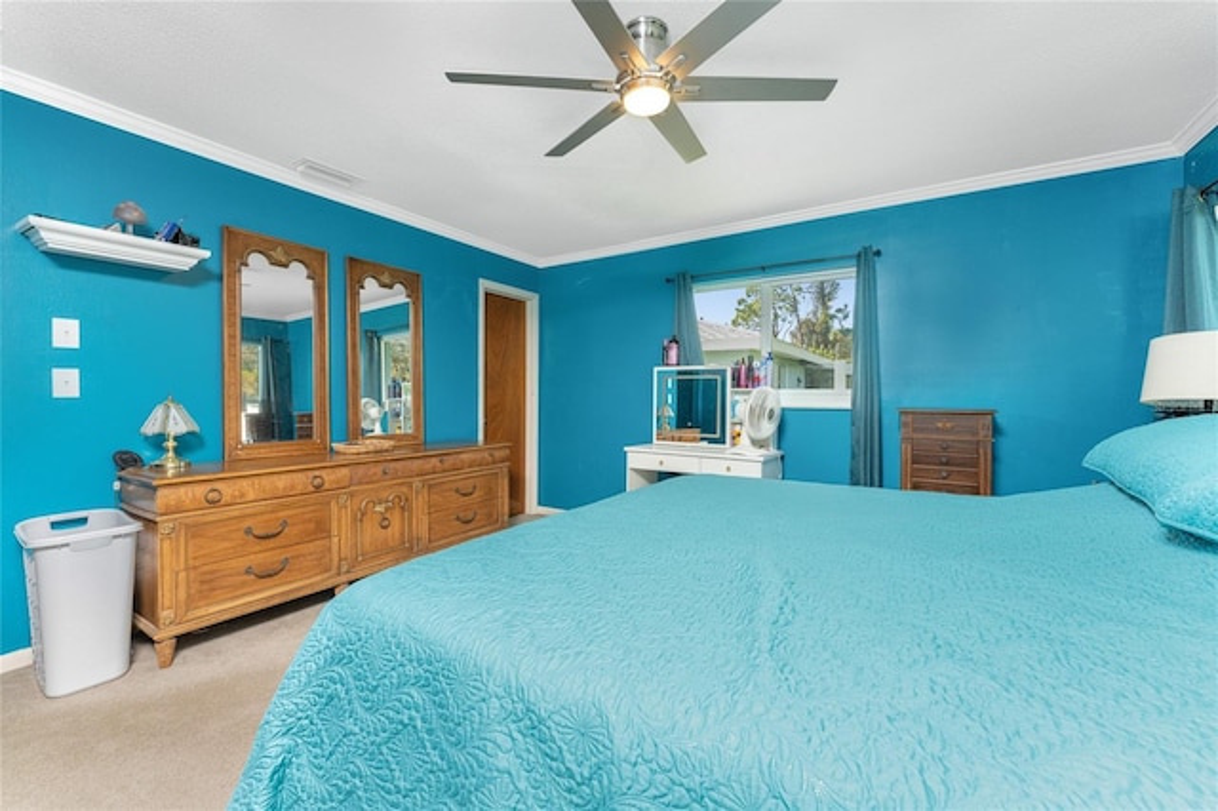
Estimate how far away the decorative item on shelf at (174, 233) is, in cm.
243.0
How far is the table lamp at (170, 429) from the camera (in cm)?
231.2
